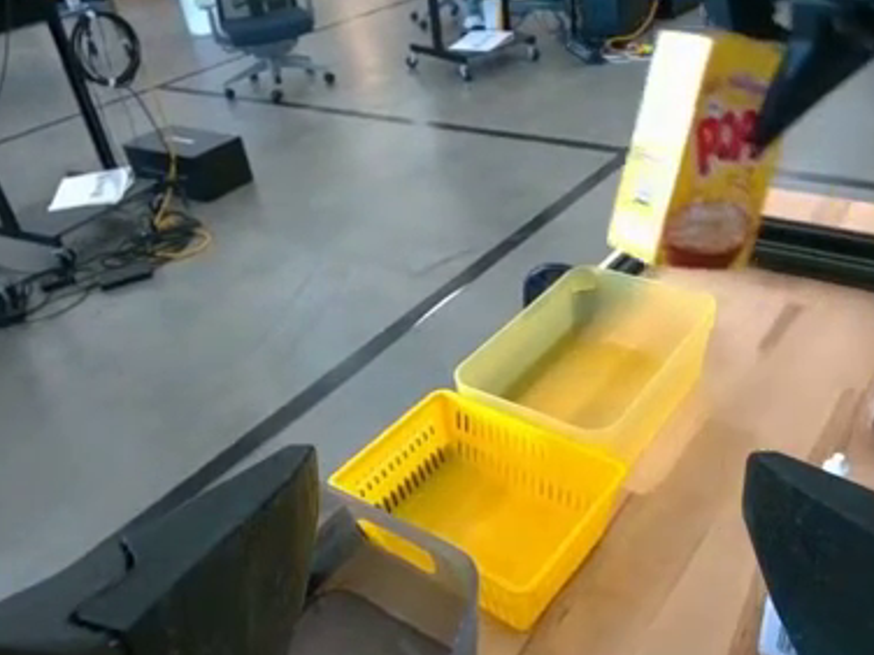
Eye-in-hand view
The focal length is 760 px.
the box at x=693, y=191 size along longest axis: 11.8 centimeters
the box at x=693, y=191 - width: 8.0 centimeters
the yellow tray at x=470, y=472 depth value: 53.4 centimeters
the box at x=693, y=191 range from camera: 40.0 centimeters
